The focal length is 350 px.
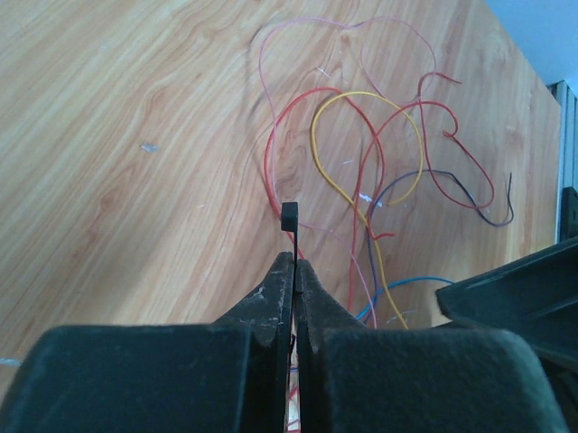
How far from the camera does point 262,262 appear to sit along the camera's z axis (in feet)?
0.690

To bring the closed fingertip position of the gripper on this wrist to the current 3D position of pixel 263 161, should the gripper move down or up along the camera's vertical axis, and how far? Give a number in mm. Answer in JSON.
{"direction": "up", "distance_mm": 56}

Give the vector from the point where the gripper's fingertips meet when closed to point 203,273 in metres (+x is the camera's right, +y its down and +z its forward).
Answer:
(-0.048, 0.011, 0.040)

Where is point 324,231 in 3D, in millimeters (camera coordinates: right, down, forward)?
(21, 8, 241)

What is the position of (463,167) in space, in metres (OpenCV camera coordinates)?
(0.171, -0.053, 0.355)

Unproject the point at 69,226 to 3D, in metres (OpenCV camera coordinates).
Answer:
(-0.103, 0.003, 0.160)

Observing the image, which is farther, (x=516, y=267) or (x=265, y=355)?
(x=516, y=267)

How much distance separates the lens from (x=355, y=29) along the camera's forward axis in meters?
0.300

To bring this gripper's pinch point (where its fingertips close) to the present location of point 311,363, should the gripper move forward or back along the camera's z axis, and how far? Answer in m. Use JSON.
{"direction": "back", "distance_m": 0.104}

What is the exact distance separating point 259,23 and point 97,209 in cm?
16.7

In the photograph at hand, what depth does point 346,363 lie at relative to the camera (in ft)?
0.107

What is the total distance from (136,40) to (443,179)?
27.4 cm

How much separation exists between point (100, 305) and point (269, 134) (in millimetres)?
138

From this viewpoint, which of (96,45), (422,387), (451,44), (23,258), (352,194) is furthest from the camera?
(451,44)

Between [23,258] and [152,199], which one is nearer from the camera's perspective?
[23,258]

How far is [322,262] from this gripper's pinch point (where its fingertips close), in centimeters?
8.9

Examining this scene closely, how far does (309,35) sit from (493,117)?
26.6cm

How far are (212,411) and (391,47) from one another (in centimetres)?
35.6

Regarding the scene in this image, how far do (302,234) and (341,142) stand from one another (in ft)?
0.271

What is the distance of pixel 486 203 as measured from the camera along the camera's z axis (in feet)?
1.204

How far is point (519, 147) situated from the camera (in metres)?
0.438

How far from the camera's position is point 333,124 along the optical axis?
26.4 cm

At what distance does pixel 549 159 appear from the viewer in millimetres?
484

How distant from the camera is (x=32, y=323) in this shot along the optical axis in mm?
146

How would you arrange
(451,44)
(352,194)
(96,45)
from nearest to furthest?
(96,45), (352,194), (451,44)

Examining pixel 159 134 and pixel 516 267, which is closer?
pixel 516 267

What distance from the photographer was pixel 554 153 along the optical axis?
49.9 centimetres
